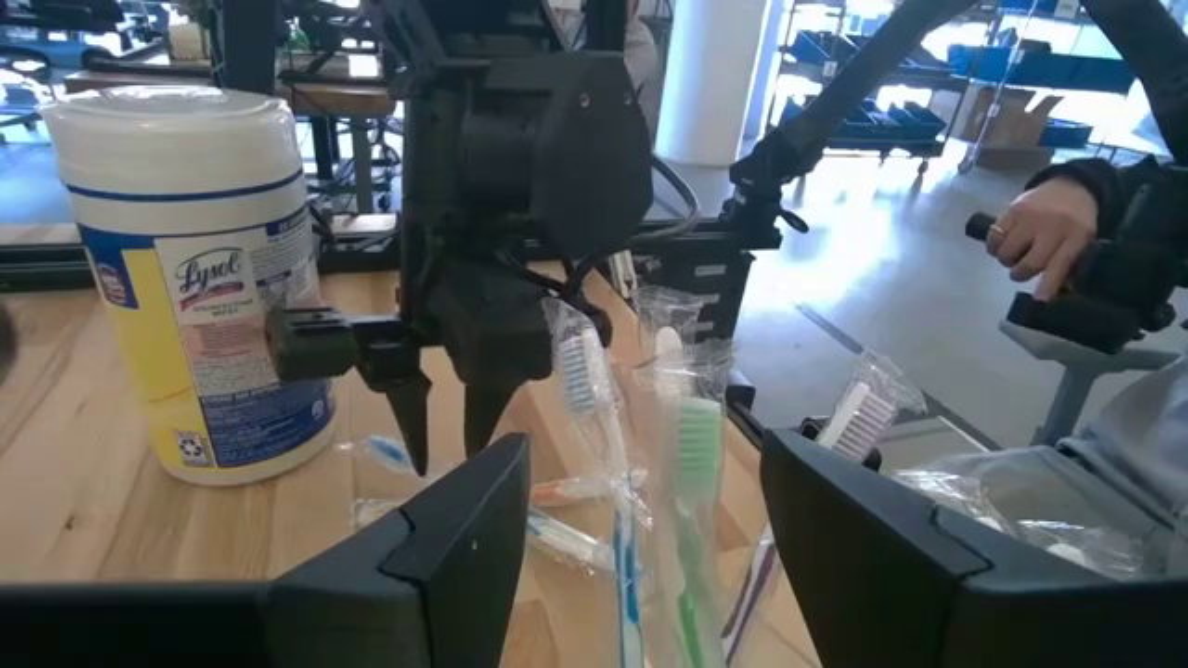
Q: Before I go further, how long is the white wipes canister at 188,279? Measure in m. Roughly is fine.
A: 0.22 metres
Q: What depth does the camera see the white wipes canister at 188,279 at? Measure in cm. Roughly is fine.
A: 29 centimetres
